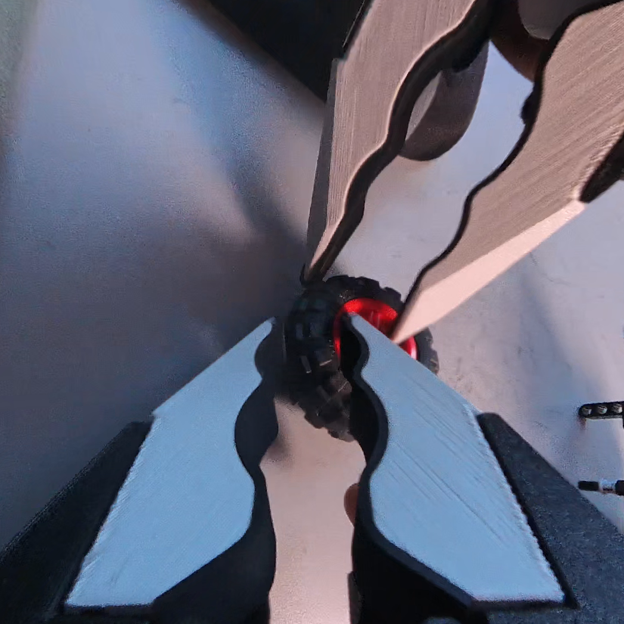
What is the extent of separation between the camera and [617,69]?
114 millimetres

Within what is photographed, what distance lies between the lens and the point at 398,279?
8.04 inches

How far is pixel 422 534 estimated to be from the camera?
0.223ft

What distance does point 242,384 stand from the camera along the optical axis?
0.340 feet

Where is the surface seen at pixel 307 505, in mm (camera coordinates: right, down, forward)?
(-2, 66, 154)

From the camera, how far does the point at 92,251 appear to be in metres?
0.141

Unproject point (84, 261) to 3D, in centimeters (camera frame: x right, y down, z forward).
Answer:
(-6.4, -1.2, 13.9)

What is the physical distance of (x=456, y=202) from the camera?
239mm

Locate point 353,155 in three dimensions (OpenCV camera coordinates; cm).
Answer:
(1.2, -4.2, 14.1)

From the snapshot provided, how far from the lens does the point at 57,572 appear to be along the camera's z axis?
0.206 feet

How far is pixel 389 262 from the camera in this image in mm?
204

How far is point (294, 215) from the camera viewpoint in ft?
0.600
